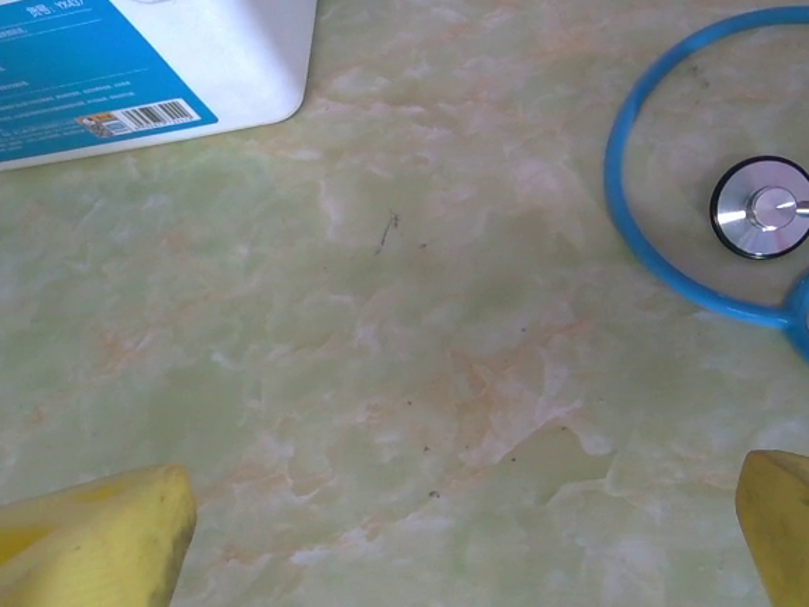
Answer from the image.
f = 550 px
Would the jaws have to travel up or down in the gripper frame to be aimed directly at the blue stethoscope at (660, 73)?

up

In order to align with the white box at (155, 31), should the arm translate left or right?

left

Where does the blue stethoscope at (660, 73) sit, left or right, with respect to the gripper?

right

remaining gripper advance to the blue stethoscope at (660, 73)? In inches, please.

9.7 in

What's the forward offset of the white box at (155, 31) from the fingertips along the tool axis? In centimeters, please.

22.5 cm

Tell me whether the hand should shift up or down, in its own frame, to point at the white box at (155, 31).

up

